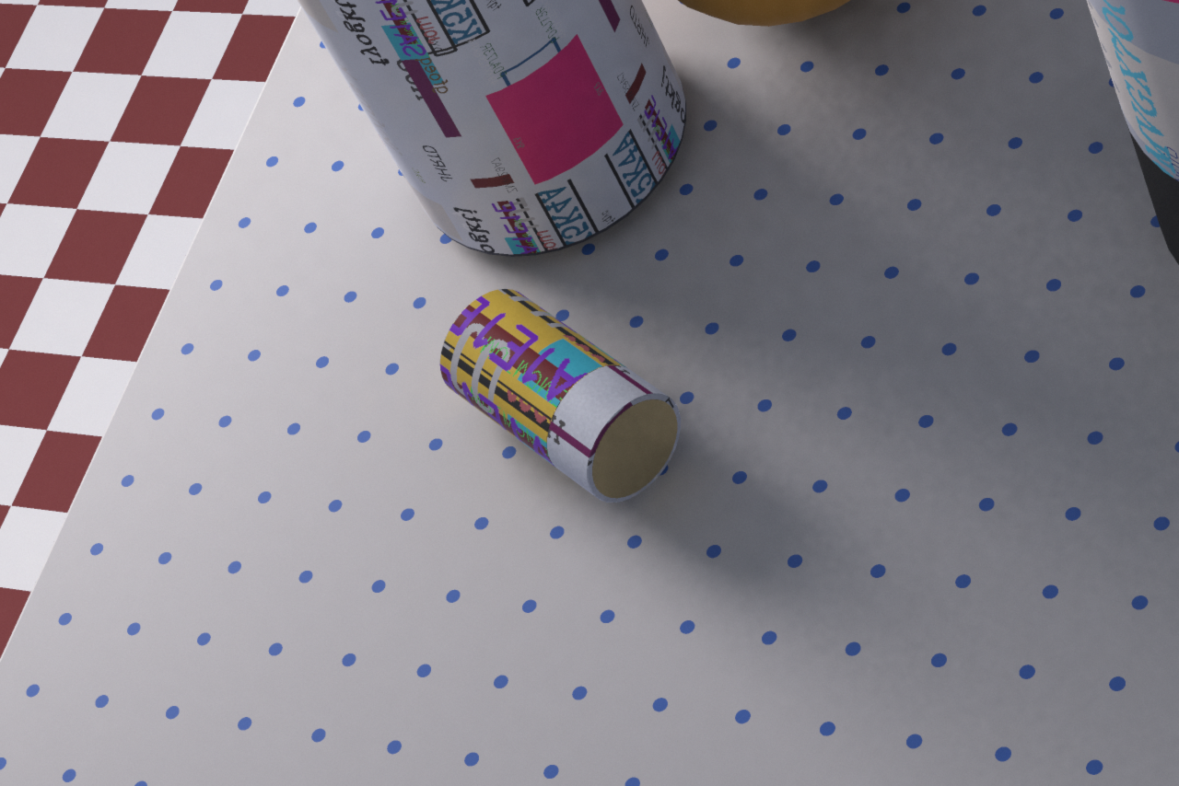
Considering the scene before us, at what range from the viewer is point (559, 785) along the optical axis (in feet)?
2.181

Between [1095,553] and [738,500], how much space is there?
0.258 feet

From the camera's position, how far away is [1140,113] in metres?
0.640

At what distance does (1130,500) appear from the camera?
65.8cm

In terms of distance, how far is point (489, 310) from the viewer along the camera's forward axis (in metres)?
0.708

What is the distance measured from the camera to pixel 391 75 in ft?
2.286

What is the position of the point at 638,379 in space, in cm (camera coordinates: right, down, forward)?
(1.0, -0.3, 69.1)

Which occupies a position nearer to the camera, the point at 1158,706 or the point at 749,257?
the point at 1158,706

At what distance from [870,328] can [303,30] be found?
18.7 centimetres

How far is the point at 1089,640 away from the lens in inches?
25.33

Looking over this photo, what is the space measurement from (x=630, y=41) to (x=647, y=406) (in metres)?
0.086

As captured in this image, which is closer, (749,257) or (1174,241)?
(1174,241)

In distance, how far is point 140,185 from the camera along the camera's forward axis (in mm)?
1785

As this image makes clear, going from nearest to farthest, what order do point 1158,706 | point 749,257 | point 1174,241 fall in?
point 1158,706 → point 1174,241 → point 749,257

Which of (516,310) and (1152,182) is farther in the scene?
(516,310)

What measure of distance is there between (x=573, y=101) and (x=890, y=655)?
0.464ft

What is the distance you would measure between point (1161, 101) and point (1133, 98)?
0.012 metres

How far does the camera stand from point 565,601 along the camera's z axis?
69.0 centimetres

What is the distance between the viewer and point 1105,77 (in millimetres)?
722

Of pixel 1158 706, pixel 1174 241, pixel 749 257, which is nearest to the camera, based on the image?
pixel 1158 706

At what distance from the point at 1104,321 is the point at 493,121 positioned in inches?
5.36

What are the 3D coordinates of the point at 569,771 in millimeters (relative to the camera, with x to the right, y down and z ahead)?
(-4, 76, 666)

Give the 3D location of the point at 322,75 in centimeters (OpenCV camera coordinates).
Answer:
(-6.5, -7.7, 80.3)
